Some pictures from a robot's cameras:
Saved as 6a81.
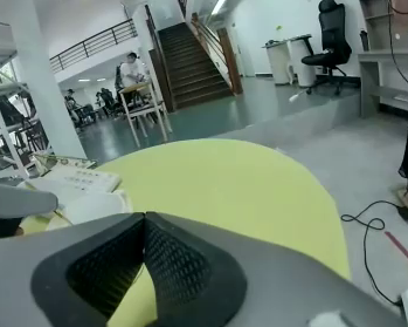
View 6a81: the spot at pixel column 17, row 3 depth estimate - 0.62 meters
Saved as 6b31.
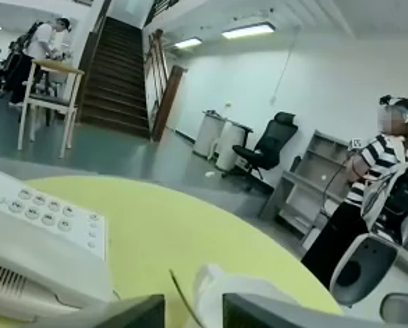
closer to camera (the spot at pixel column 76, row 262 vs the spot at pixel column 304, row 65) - the spot at pixel column 76, row 262
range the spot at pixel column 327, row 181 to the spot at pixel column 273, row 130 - 0.96 meters
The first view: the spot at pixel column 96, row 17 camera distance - 4.40 meters
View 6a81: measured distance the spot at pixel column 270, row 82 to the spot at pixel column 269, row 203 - 3.64 meters
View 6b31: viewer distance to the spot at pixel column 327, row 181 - 2.21 meters
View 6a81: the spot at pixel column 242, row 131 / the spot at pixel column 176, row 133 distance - 0.74 meters
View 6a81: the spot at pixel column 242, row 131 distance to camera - 1.75 meters
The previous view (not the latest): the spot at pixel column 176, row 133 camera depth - 2.03 meters
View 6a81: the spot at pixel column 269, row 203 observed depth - 0.26 meters
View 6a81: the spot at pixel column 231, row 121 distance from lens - 1.98 meters
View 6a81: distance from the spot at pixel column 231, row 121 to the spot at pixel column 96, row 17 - 6.99 meters
